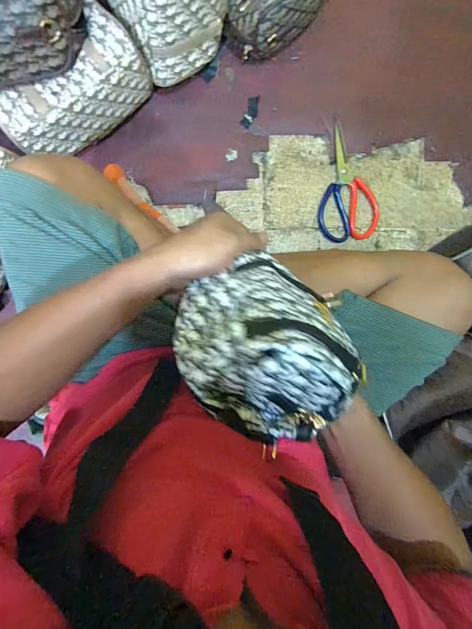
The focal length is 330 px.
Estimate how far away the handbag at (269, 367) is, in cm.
30.1
